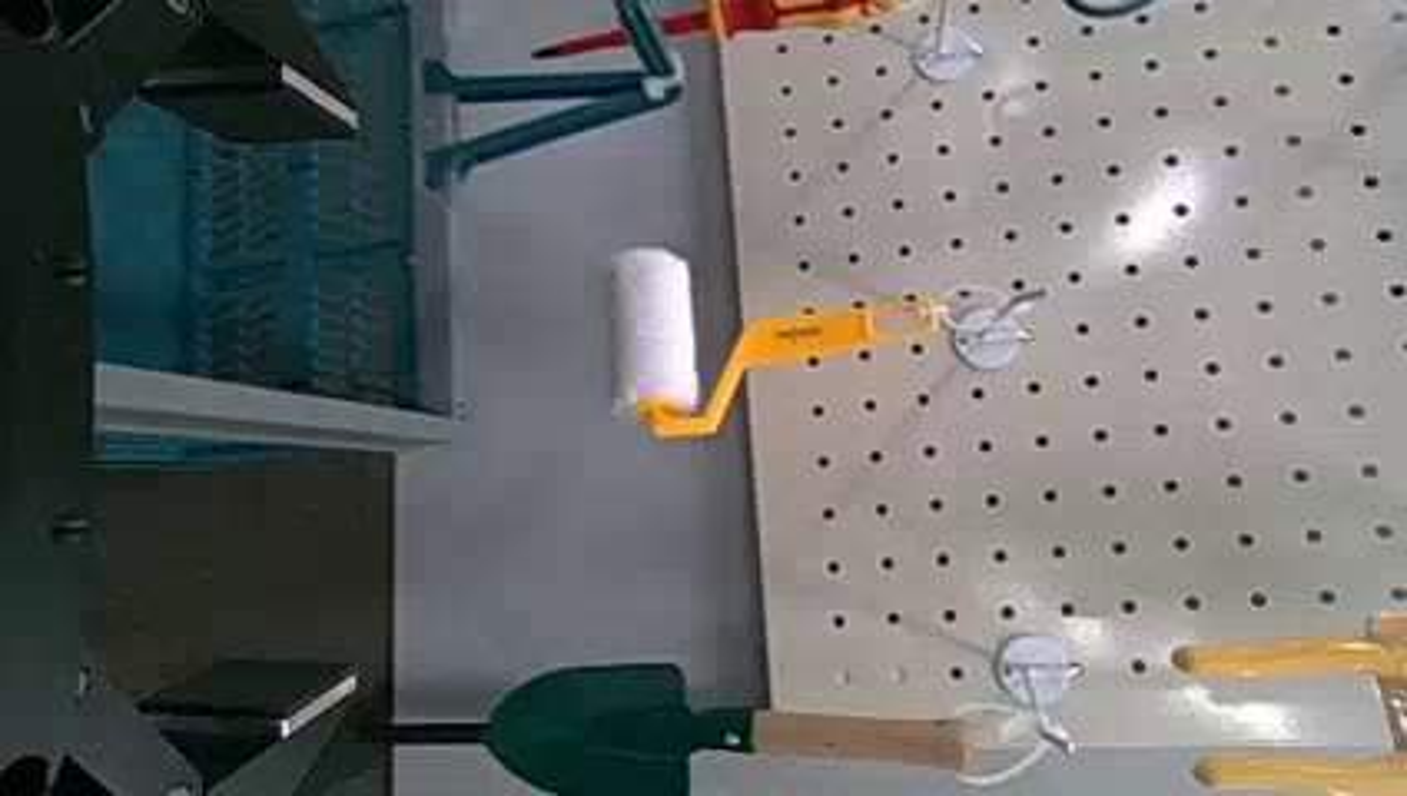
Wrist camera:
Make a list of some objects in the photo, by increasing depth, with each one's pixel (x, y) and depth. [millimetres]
- teal metal bracket: [658, 81]; 306 mm
- yellow paint roller: [658, 379]; 335 mm
- teal plastic crate: [263, 266]; 352 mm
- white pegboard hook: [1036, 671]; 361 mm
- white pegboard: [1199, 436]; 363 mm
- white pegboard hook: [987, 330]; 392 mm
- white pegboard hook: [947, 51]; 423 mm

